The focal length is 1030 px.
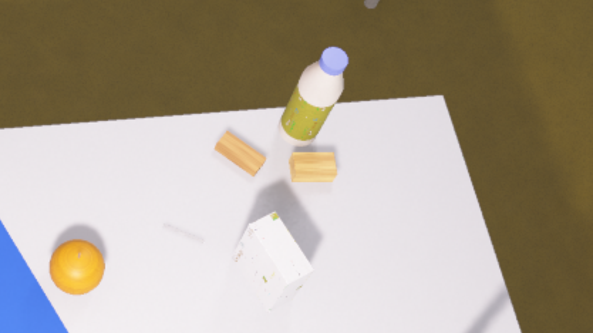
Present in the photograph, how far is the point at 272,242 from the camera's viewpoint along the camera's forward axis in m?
1.120

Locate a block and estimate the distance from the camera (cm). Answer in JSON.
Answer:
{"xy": [313, 167], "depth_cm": 126.1}

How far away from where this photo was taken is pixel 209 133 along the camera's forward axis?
1.272 m

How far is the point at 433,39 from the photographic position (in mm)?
2319

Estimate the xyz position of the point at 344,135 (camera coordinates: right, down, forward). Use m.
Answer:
(0.061, -0.039, 1.322)

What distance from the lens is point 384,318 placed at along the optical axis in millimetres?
1219

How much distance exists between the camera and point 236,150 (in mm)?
1255

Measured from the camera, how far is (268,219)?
1.131 m

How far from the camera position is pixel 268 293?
45.61 inches

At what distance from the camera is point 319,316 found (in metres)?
1.198
